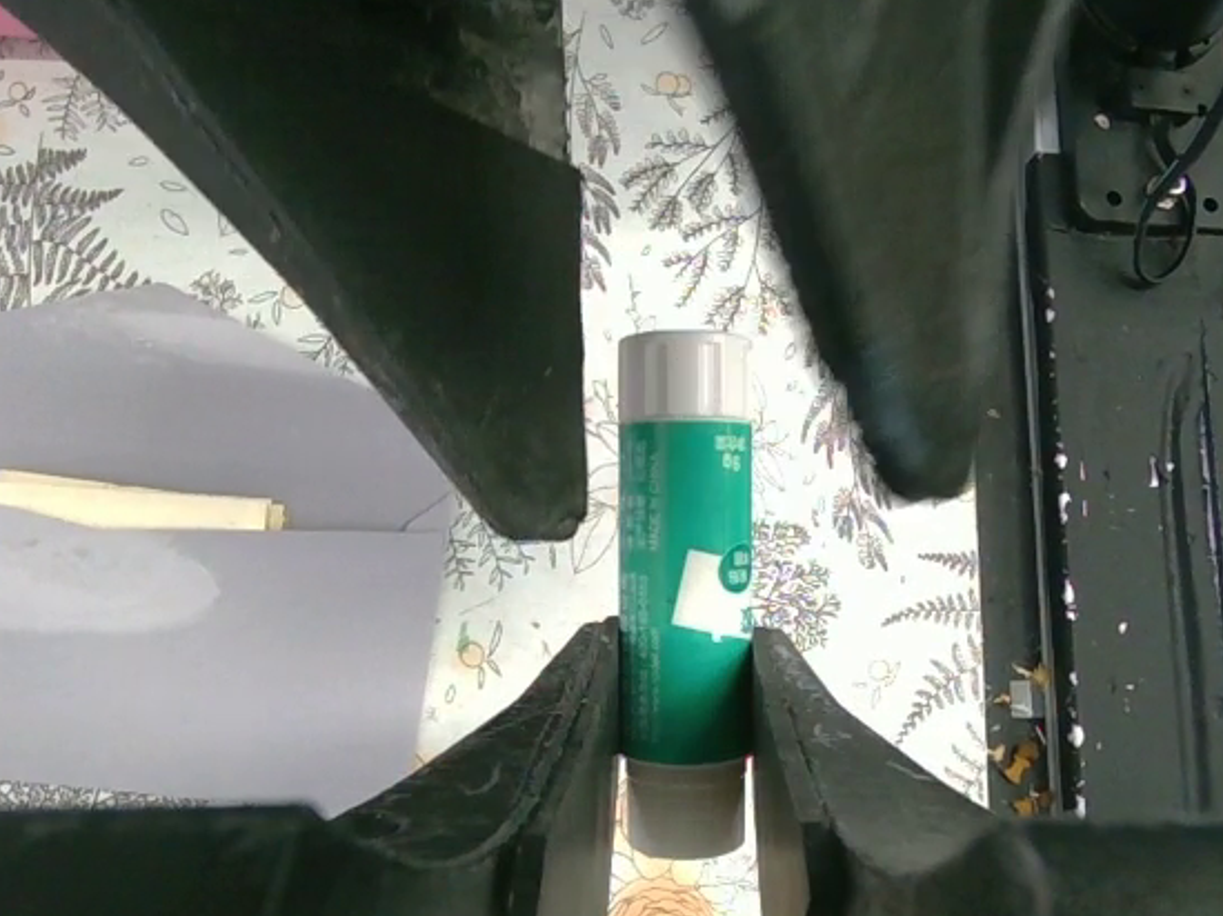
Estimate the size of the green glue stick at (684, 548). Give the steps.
True size ≈ 7.3 cm
Edge pixels: (684, 332), (684, 857)
Apparent size = 857 - 332 = 525 px
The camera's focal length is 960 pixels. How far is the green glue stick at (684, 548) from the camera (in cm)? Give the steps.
Depth = focal length * true size / apparent size = 960 * 7.3 / 525 = 13.3 cm
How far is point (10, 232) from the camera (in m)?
0.325
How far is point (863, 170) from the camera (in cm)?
7.1
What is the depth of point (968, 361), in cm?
8.3
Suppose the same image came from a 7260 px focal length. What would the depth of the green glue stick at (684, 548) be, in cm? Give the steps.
Depth = focal length * true size / apparent size = 7260 * 7.3 / 525 = 100.9 cm
